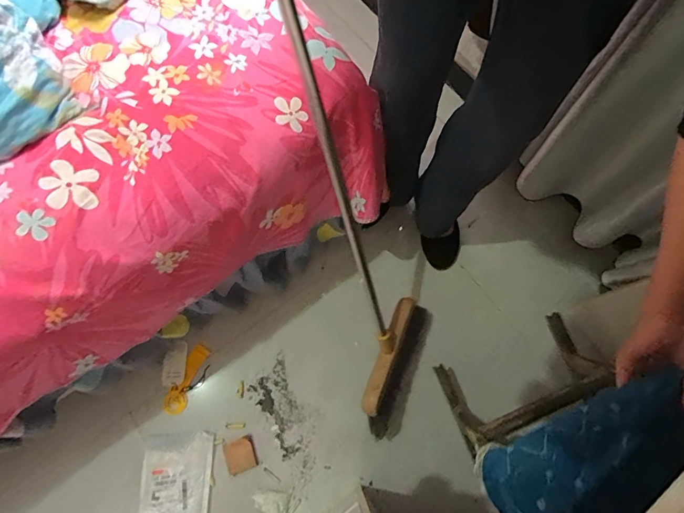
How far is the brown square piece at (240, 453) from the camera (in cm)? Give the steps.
Endpoints: (234, 439), (244, 472)
True size ≈ 7.1 cm
Size in the image = √((244 - 234)² + (472 - 439)²) = 34 px
Focal length ≈ 400 px
Distance from the camera = focal length · true size / size in the image = 400 · 7.1 / 34 = 83.5 cm
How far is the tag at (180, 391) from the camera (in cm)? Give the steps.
Endpoints: (203, 345), (169, 414)
True size ≈ 17.1 cm
Size in the image = √((203 - 169)² + (414 - 345)²) = 77 px
Distance from the camera = focal length · true size / size in the image = 400 · 17.1 / 77 = 88.8 cm
